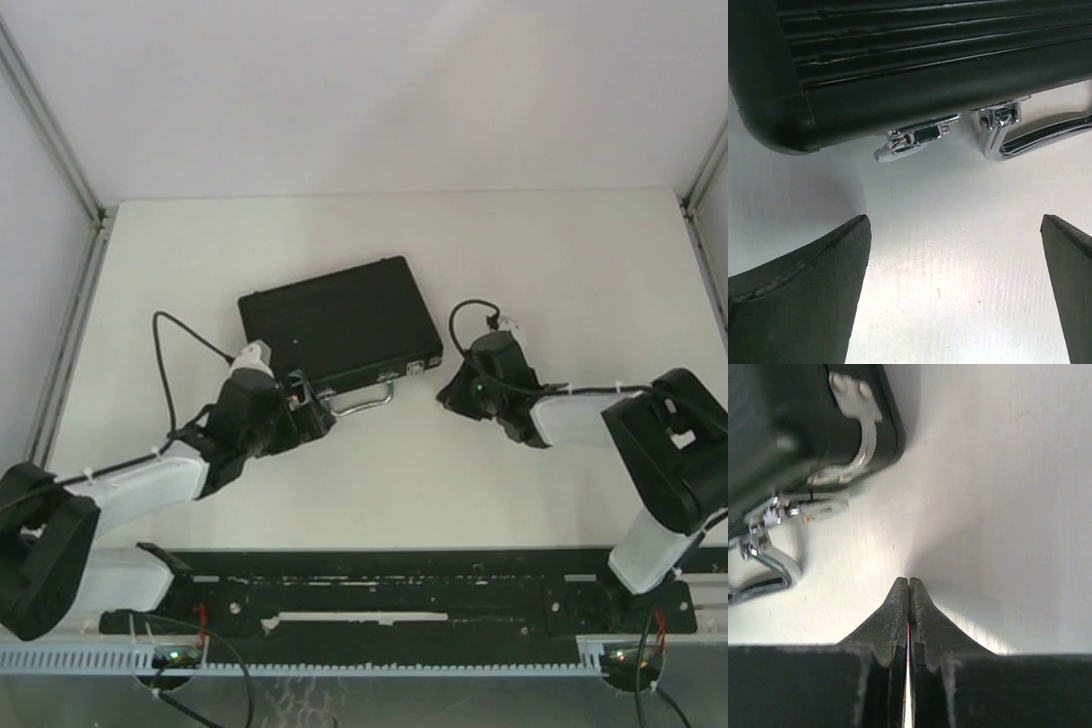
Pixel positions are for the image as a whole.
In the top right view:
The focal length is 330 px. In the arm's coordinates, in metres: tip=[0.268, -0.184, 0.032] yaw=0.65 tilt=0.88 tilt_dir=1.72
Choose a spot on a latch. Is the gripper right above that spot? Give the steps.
Latch: pixel (916, 138)
Spot straight below the gripper: (929, 210)
Offset right in the picture ≈ -0.025 m
Offset up in the picture ≈ 0.038 m
Picture right, in the arm's axes = (cos(yaw), sin(yaw)) = (cos(0.65), sin(0.65)) = (0.796, 0.605)
Picture up, in the arm's axes = (-sin(yaw), cos(yaw)) = (-0.605, 0.796)
Move = offset right × picture right + offset up × picture up = -0.025 × (0.796, 0.605) + 0.038 × (-0.605, 0.796) = (-0.043, 0.015) m
Goal = tip + move = (0.268, -0.184) + (-0.043, 0.015) = (0.225, -0.169) m
Length of the move = √((-0.043)² + 0.015²) = 0.046 m
Lined up (within 0.02 m)? 0.046 ≥ 0.02, so no
